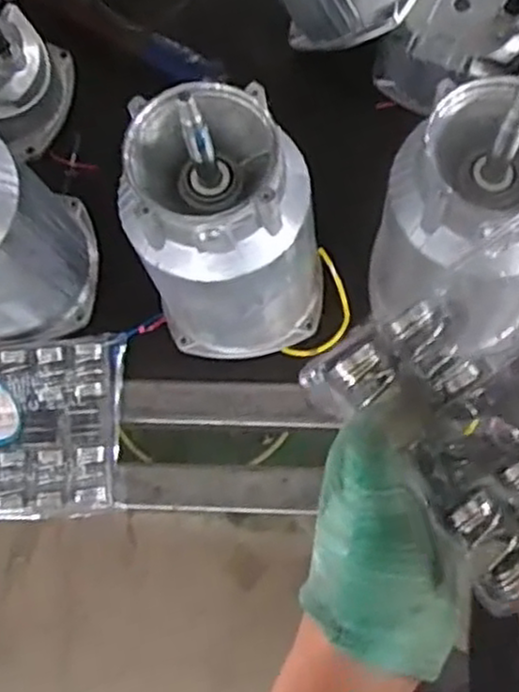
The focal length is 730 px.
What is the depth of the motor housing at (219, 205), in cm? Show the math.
Endpoints: (223, 84), (223, 361)
True size: about 18.9 cm
Size in the image = 361 - 84 = 277 px
Distance = focal length * true size / size in the image = 730 * 18.9 / 277 = 49.8 cm
